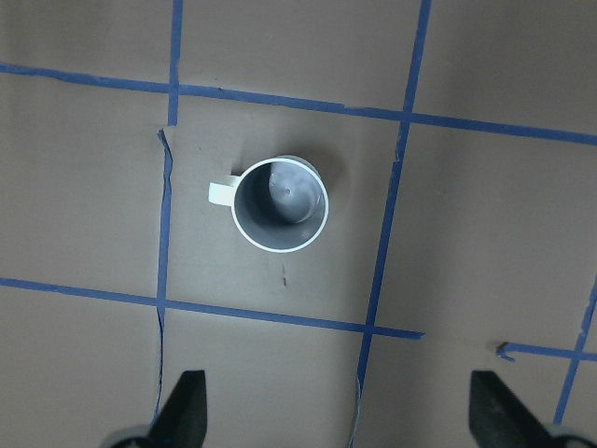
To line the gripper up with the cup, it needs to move 39mm to the left.
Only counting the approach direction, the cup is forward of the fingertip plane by 314mm.
